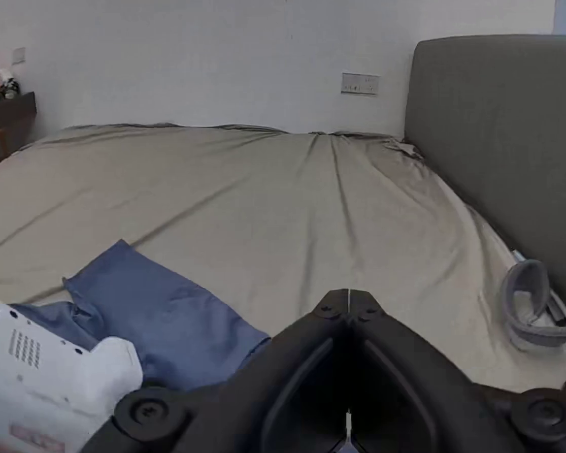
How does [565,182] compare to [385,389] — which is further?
[565,182]

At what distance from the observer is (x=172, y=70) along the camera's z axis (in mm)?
1258

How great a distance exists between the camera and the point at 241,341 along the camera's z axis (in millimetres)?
400

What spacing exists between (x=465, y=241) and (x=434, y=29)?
1.022 meters

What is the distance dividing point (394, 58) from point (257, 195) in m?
0.912

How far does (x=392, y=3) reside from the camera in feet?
3.033

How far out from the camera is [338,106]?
1.239m

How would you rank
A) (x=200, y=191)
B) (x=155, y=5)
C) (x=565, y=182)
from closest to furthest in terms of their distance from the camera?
(x=565, y=182), (x=200, y=191), (x=155, y=5)

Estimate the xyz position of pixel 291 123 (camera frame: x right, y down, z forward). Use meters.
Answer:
(0.029, -0.488, 1.325)

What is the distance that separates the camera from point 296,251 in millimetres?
575

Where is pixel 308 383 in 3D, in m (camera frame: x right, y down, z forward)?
(0.005, 0.045, 0.076)

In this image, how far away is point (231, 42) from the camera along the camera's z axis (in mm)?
1147

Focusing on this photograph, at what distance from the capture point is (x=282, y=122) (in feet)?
4.359

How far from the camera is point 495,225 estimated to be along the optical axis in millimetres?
621

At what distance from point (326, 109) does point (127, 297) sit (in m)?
1.143

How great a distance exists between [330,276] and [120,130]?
127.0cm

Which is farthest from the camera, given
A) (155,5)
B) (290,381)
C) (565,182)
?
(155,5)

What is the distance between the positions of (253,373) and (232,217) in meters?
0.610

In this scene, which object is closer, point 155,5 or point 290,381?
point 290,381

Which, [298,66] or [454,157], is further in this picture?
[298,66]

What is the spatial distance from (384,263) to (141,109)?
1.480m

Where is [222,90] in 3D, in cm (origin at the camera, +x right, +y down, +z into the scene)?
(-31.6, -63.7, 128.2)

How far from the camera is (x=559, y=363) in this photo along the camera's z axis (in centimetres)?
27.6
